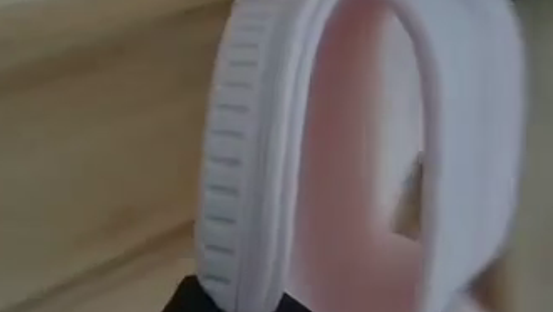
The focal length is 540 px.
farther object (the spot at pixel column 133, row 96 | the spot at pixel column 27, row 12): The spot at pixel column 133, row 96
direct distance the spot at pixel column 34, row 146–the spot at pixel column 91, row 260: 5.2 centimetres
the spot at pixel column 91, row 260 camera depth: 21.1 centimetres
camera-nearest of the spot at pixel column 34, row 146 and the spot at pixel column 272, row 83: The spot at pixel column 272, row 83
the spot at pixel column 176, row 130 depth value: 23.9 centimetres
the spot at pixel column 114, row 215 observed depth: 21.8 centimetres
Distance (the spot at pixel column 272, row 83, the spot at pixel column 176, row 130): 15.0 centimetres
